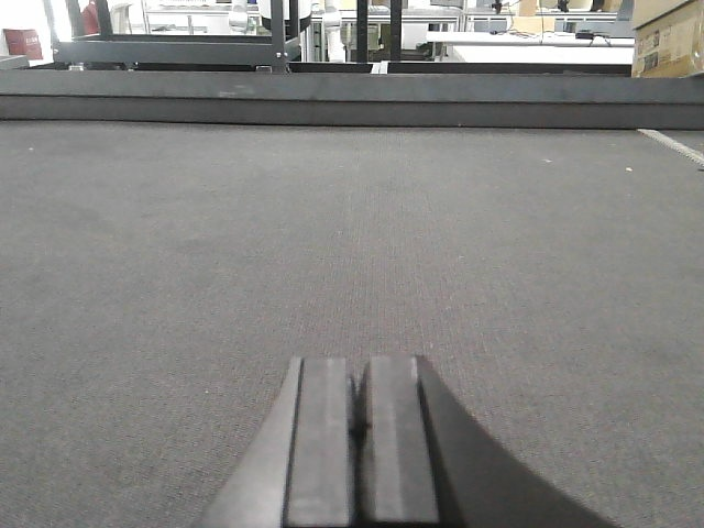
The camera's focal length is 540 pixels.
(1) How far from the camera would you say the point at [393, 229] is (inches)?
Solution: 20.9 inches
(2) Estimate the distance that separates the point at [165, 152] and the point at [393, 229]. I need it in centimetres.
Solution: 39.5 centimetres
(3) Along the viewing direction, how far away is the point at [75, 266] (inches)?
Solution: 17.9 inches
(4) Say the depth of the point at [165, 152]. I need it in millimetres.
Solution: 759 millimetres
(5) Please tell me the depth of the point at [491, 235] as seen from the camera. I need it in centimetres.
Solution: 51.6 centimetres
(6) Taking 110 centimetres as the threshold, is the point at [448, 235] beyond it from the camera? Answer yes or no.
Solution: no
